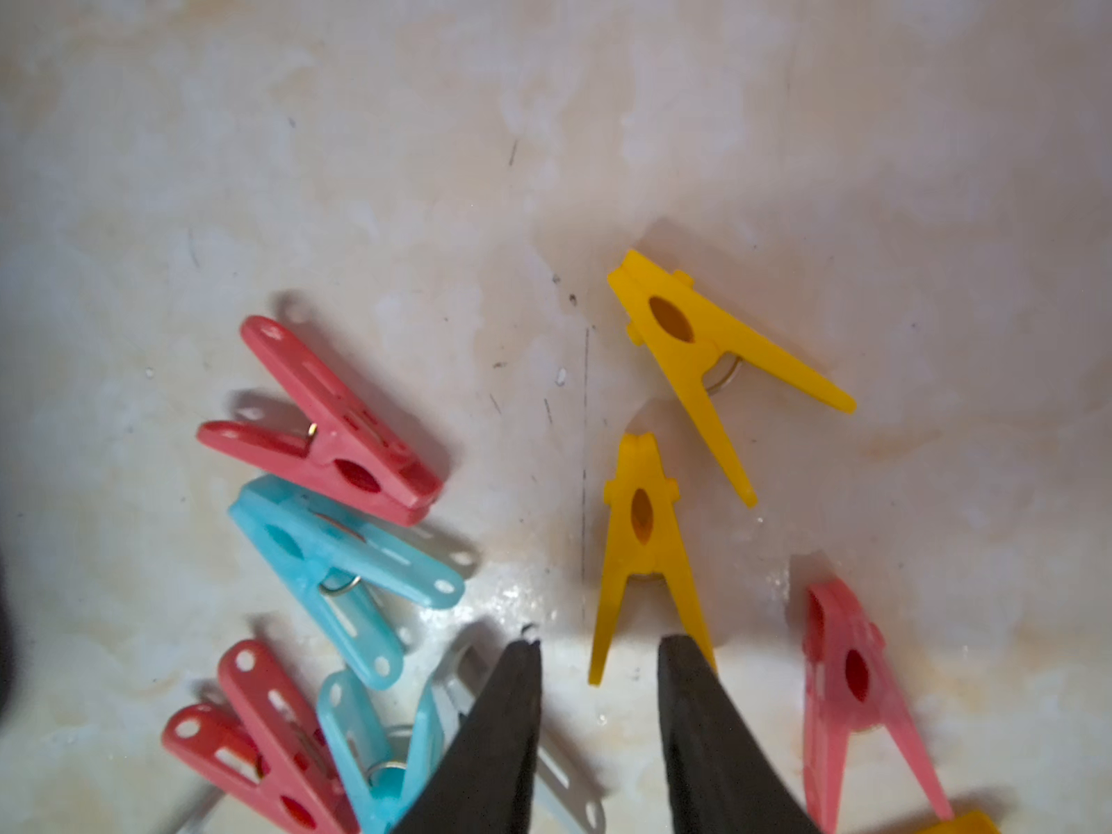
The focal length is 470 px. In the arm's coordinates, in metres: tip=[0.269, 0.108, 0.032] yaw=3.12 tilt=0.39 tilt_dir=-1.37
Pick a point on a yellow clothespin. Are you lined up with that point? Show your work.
Yellow clothespin: pixel (641, 550)
Where the gripper would land: (618, 630)
Gap right in the picture ≈ 0.005 m
Gap up in the picture ≈ 0.021 m
Picture right, in the arm's axes = (cos(yaw), sin(yaw)) = (cos(3.12), sin(3.12)) = (-1.000, 0.022)
Picture up, in the arm's axes = (-sin(yaw), cos(yaw)) = (-0.022, -1.000)
Move = gap right · picture right + gap up · picture up = 0.005 · (-1.000, 0.022) + 0.021 · (-0.022, -1.000) = (-0.005, -0.021) m
New position = tip + move = (0.269, 0.108) + (-0.005, -0.021) = (0.264, 0.087) m
Length of the move = √((-0.005)² + (-0.021)²) = 0.022 m
Lined up (within 0.02 m)? 0.022 ≥ 0.02, so no
